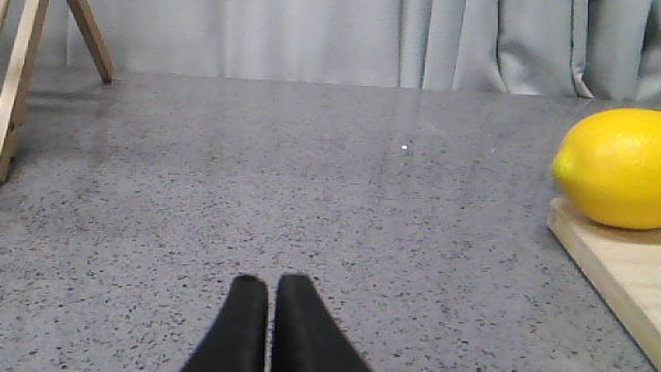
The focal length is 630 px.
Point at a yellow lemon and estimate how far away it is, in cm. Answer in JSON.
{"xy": [619, 162], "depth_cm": 31.7}
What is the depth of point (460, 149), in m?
0.515
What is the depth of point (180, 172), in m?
0.446
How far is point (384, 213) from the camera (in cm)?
39.6
